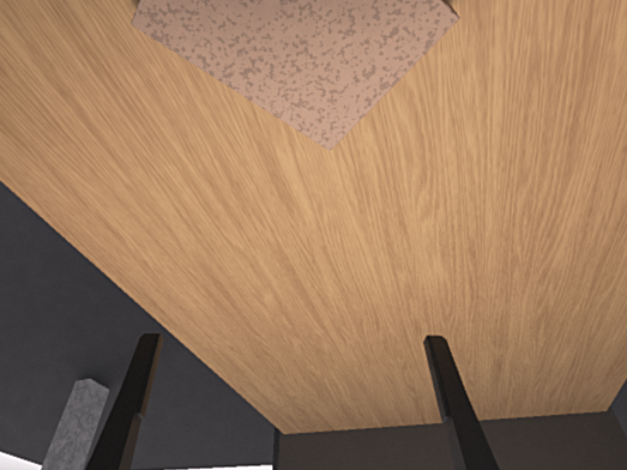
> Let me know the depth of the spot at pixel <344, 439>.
Around 97.0 cm.
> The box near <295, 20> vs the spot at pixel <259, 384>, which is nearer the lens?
The box near <295, 20>.
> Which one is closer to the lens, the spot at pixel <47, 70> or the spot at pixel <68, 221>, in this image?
The spot at pixel <47, 70>.
